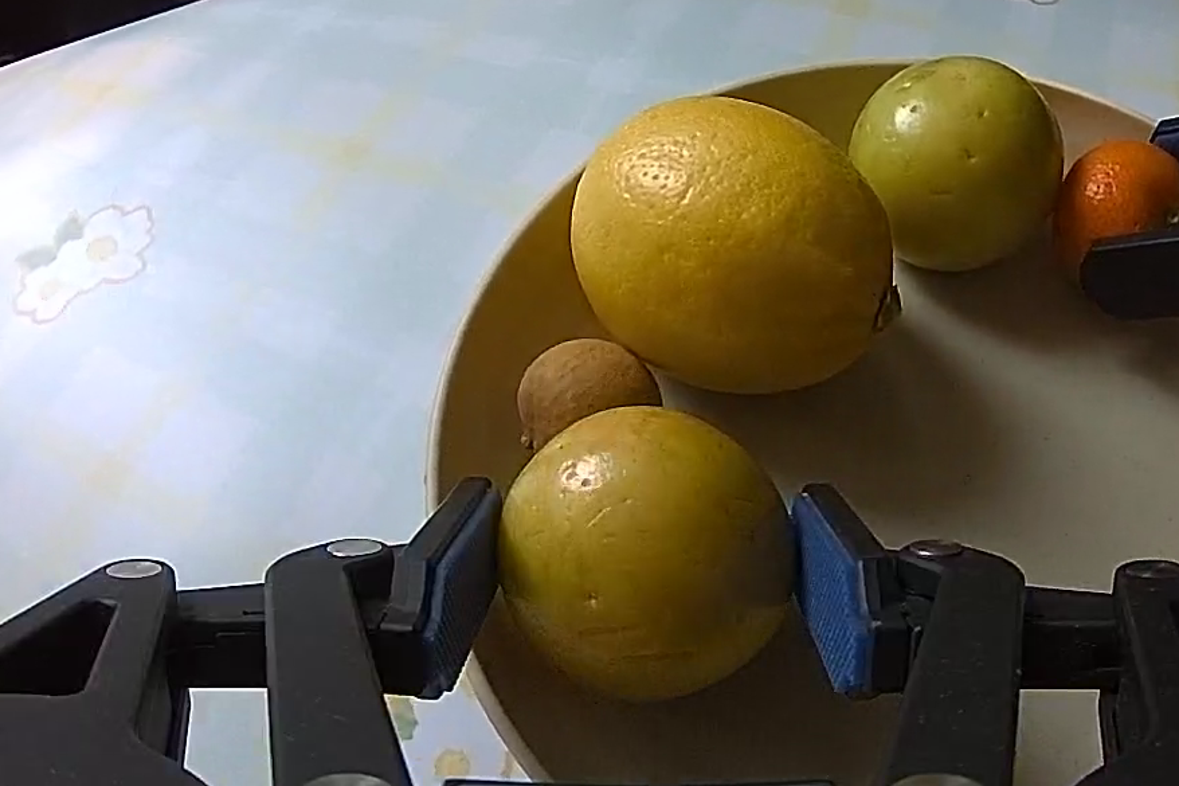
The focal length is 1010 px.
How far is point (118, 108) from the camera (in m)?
0.29
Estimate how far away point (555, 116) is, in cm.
27.0
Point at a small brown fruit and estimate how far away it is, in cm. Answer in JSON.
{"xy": [580, 378], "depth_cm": 18.0}
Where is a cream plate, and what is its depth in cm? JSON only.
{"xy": [1029, 426], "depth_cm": 19.5}
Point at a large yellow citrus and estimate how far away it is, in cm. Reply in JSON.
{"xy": [729, 245], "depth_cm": 17.0}
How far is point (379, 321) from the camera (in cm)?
22.6
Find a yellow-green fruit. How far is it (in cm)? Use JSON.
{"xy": [641, 542], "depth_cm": 12.8}
